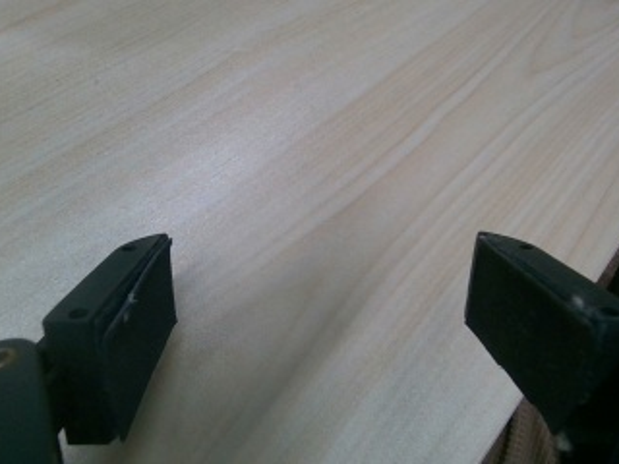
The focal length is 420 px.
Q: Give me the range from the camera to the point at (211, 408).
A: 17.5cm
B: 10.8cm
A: B
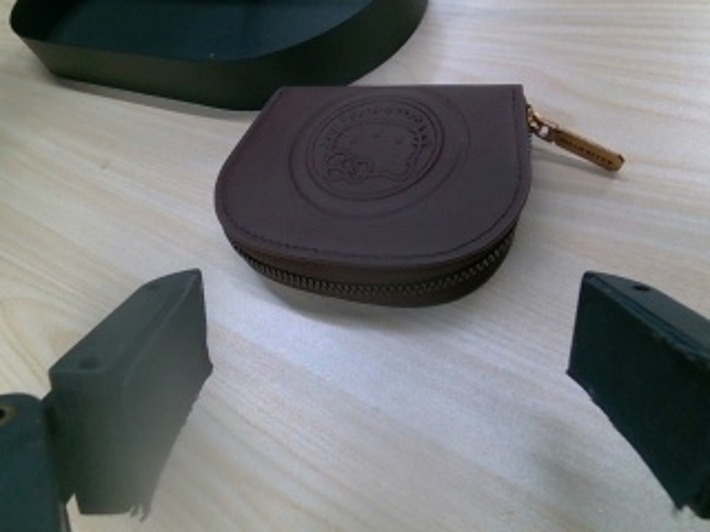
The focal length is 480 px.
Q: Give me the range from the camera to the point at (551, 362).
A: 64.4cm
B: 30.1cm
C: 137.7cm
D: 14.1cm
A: D
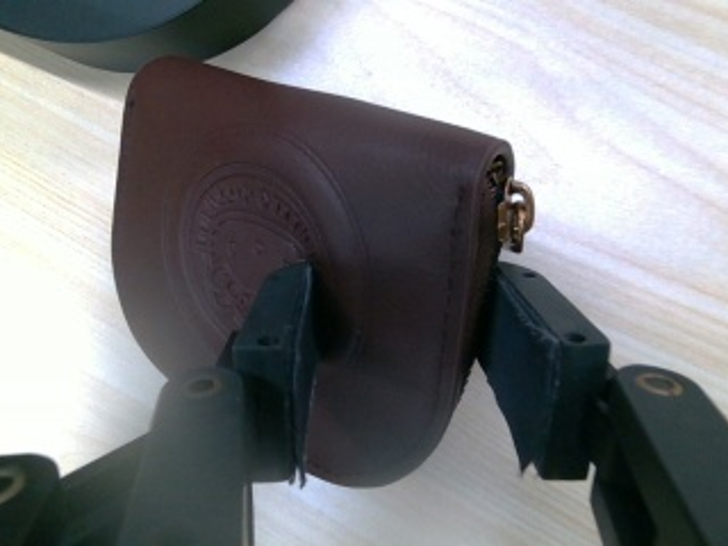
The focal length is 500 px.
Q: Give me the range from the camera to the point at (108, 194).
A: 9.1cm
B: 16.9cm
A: B
